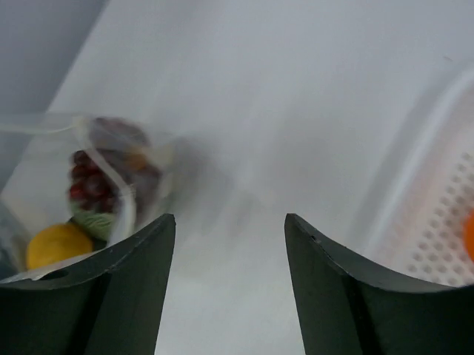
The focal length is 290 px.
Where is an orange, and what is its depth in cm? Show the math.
Pixel: (61, 242)
Edges: (27, 252), (85, 234)
Apparent span = √((85 - 27)² + (252 - 234)²) = 61 px
True span ≈ 6.6 cm
Depth = focal length · true span / apparent span = 290 · 6.6 / 61 = 31.4 cm
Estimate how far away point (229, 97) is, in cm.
40.5
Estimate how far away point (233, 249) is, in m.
0.354
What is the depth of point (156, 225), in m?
0.121
